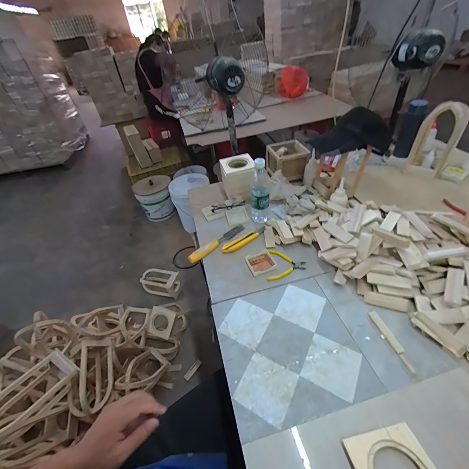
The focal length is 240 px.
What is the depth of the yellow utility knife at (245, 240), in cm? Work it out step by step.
Edges: (221, 250), (263, 230)
Actual size parallel to the image plane: about 15.5 cm
Apparent size = sqrt((263 - 221)^2 + (250 - 230)^2) = 47 px
Depth = focal length * actual size / apparent size = 240 * 15.5 / 47 = 79.1 cm
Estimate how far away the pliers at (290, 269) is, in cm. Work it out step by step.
Edges: (266, 279), (305, 262)
Actual size parallel to the image plane: about 12.6 cm
Apparent size = sqrt((305 - 266)^2 + (279 - 262)^2) = 43 px
Depth = focal length * actual size / apparent size = 240 * 12.6 / 43 = 70.3 cm
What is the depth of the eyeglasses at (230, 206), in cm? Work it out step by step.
Edges: (211, 212), (244, 201)
Actual size parallel to the image plane: about 13.5 cm
Apparent size = sqrt((244 - 211)^2 + (212 - 201)^2) = 35 px
Depth = focal length * actual size / apparent size = 240 * 13.5 / 35 = 92.6 cm
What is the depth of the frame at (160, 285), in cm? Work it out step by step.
Edges: (139, 279), (180, 286)
Actual size parallel to the image plane: about 27.0 cm
Apparent size = sqrt((180 - 139)^2 + (286 - 279)^2) = 42 px
Depth = focal length * actual size / apparent size = 240 * 27.0 / 42 = 154.3 cm
